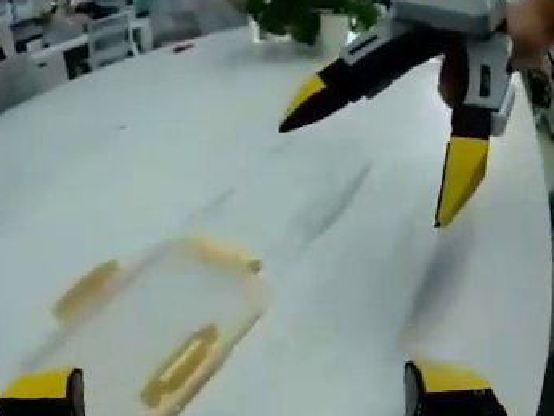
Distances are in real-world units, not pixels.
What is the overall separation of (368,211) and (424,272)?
85mm

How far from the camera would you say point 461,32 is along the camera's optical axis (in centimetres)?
18.7

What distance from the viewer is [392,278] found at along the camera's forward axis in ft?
0.806

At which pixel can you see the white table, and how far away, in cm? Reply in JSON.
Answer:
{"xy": [206, 164], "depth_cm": 39.2}

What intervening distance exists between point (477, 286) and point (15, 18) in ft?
17.748

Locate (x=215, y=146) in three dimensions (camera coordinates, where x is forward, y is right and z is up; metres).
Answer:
(0.428, -0.078, 0.079)

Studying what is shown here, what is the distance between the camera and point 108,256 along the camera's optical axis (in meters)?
0.273

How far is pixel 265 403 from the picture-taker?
17.3 cm

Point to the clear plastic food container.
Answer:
(151,341)

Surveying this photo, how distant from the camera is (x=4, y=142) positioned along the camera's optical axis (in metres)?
0.547

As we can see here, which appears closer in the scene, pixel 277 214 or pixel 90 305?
pixel 90 305

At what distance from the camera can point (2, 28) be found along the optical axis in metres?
1.854

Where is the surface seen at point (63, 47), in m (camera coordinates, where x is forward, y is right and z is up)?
(2.276, -1.804, 1.409)

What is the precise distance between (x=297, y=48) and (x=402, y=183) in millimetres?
733

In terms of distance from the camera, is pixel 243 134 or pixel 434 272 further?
pixel 243 134

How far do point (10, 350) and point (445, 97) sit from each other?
410mm

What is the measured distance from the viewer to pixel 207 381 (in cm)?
18.4

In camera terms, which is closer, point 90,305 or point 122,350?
point 122,350

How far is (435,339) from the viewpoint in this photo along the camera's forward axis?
0.199m
